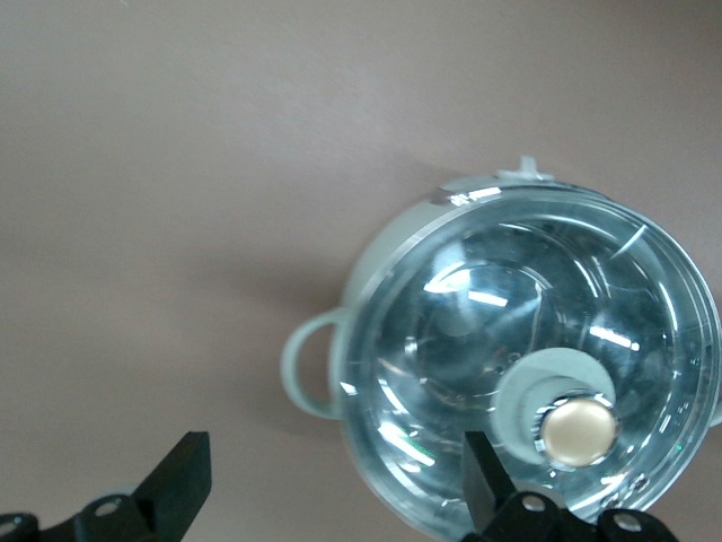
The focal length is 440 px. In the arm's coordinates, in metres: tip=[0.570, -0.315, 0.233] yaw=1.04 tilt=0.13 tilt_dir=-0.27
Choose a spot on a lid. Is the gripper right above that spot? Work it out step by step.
Lid: pixel (570, 398)
Going straight down, the gripper lands at: (341, 343)
Offset right in the picture ~ 0.114 m
Offset up in the picture ~ -0.011 m
Picture right, in the arm's axes = (cos(yaw), sin(yaw)) = (cos(1.04), sin(1.04)) = (0.506, 0.862)
Picture up, in the arm's axes = (-sin(yaw), cos(yaw)) = (-0.862, 0.506)
Move = offset right * picture right + offset up * picture up = 0.114 * (0.506, 0.862) + (-0.011) * (-0.862, 0.506) = (0.067, 0.093) m
Target = tip + move = (0.570, -0.315) + (0.067, 0.093) = (0.637, -0.222) m
Length of the move = sqrt(0.067**2 + 0.093**2) = 0.115 m
Lined up (within 0.02 m)? 0.115 >= 0.02, so no
